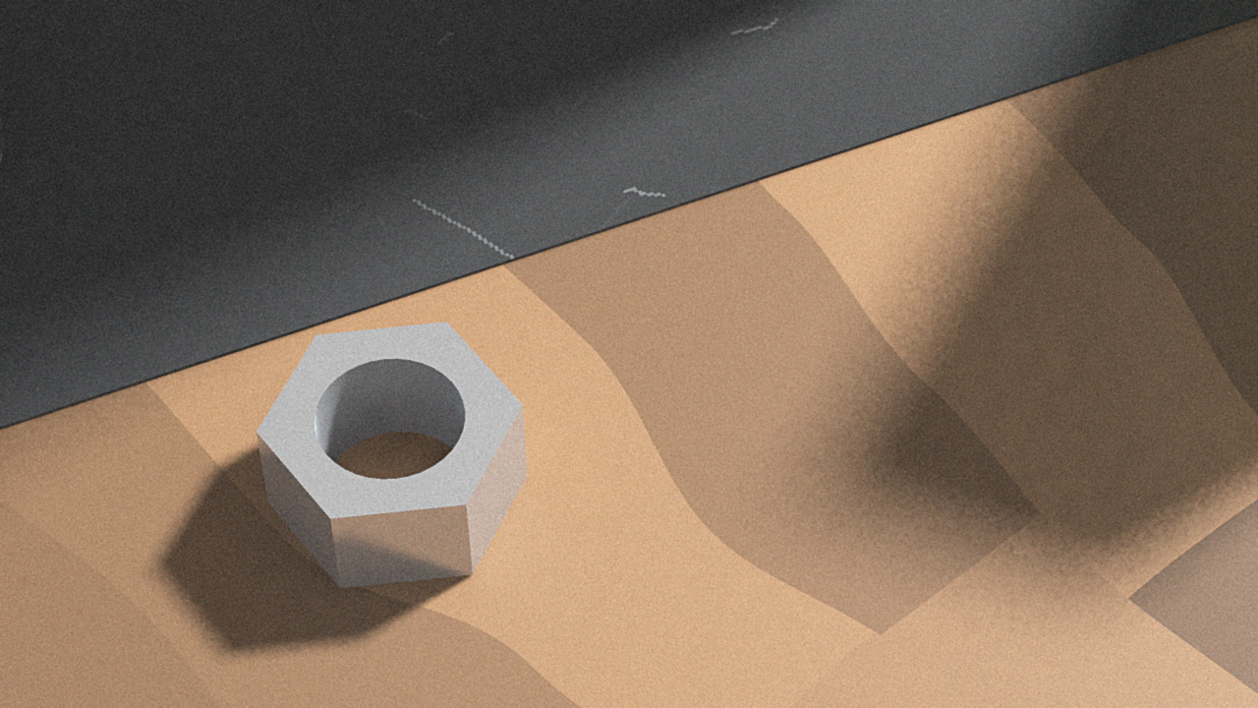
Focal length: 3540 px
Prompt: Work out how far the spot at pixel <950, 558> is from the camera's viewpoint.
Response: approximately 0.495m

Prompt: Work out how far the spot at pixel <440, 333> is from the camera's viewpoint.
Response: approximately 0.500m

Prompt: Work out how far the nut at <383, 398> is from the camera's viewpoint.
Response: approximately 0.504m

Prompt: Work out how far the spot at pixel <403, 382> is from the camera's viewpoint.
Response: approximately 0.501m

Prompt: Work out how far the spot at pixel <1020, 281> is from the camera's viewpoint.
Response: approximately 0.526m

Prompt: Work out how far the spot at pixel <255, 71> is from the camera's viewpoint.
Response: approximately 0.554m

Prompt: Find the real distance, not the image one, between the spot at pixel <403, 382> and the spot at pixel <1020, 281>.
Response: approximately 0.094m

